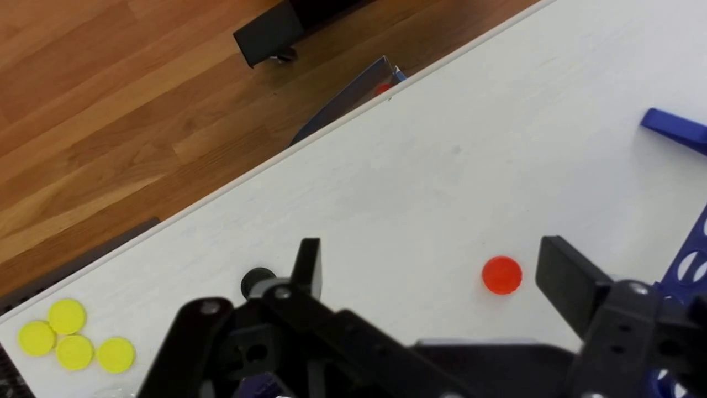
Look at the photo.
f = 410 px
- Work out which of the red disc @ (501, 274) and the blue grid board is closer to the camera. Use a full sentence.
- Of the red disc @ (501, 274) and the blue grid board, the lower depth value goes to the blue grid board.
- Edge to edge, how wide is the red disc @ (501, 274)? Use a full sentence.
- The real width of the red disc @ (501, 274) is roughly 1.3 in.
